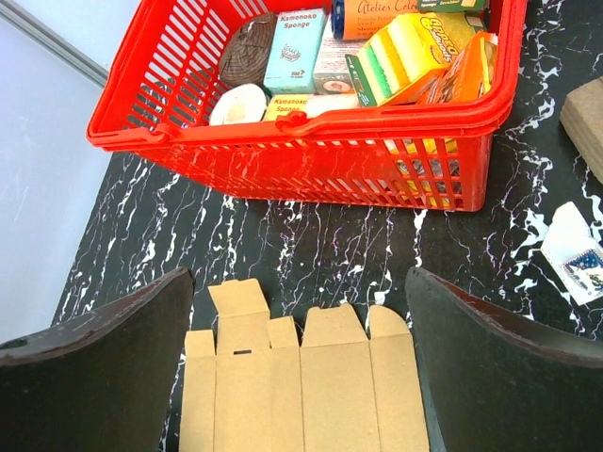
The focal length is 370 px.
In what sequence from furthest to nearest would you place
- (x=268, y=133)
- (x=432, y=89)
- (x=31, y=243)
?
1. (x=31, y=243)
2. (x=432, y=89)
3. (x=268, y=133)

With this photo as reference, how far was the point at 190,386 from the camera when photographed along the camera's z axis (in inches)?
20.82

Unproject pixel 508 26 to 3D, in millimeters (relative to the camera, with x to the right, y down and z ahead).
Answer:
(122, -122, 220)

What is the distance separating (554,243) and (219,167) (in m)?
0.378

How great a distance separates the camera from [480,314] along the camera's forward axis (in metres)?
0.093

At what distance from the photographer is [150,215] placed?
2.340 feet

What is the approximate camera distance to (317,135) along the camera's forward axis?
0.279 meters

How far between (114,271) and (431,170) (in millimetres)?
627

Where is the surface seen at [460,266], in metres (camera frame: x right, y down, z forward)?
(0.176, 0.042, 0.418)

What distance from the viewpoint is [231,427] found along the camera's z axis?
482 mm

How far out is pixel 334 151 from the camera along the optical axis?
0.329 metres

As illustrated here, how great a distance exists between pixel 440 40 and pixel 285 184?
23.4cm

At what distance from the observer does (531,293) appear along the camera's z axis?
0.377 metres

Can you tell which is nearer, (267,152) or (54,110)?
(267,152)

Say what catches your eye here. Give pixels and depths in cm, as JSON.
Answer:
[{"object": "small brown carton", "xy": [589, 118], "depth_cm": 36.0}, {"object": "box", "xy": [312, 387], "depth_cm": 44.9}, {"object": "white sachet", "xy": [575, 249], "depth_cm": 36.6}]

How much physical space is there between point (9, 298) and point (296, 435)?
25.39 inches

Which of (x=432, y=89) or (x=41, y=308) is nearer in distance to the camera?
(x=432, y=89)

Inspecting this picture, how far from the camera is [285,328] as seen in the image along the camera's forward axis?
0.487 metres
